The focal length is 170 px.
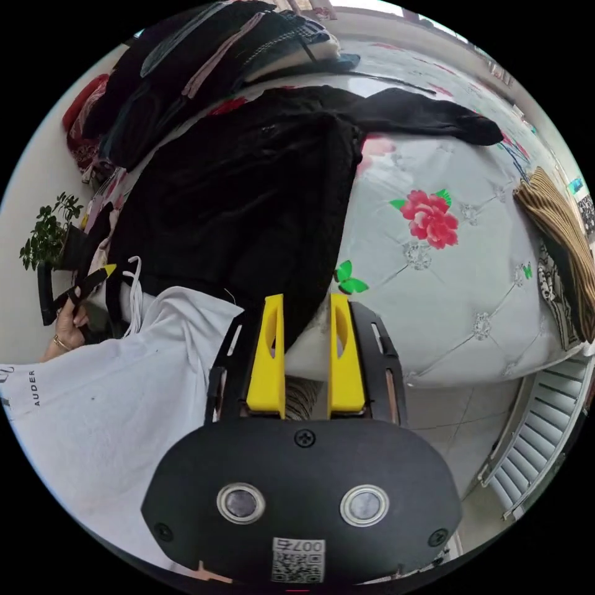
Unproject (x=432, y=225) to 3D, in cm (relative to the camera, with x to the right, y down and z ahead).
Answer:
(16.3, -9.3, 15.8)

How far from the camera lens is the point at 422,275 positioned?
159mm

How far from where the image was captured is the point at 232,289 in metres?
0.207

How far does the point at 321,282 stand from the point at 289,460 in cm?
15.9

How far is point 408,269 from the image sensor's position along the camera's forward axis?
163 millimetres

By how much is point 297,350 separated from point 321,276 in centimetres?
8.5

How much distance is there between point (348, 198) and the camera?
6.92 inches

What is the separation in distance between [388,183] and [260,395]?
9.95 inches

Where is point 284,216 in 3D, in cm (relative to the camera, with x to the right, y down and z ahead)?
(-1.5, -10.3, 19.2)

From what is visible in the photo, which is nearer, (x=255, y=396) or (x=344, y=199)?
(x=255, y=396)

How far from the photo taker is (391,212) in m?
0.170

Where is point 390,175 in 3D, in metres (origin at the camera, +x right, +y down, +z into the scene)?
(0.122, -0.166, 0.170)

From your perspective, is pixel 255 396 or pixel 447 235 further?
pixel 447 235

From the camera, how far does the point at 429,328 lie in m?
0.155

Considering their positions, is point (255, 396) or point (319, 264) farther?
point (319, 264)

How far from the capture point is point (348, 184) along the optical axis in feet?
0.566

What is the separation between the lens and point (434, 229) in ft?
0.516

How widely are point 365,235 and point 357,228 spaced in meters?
0.013

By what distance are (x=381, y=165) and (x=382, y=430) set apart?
275 mm

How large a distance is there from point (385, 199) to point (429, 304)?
133 millimetres

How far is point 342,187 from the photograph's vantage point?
168 mm
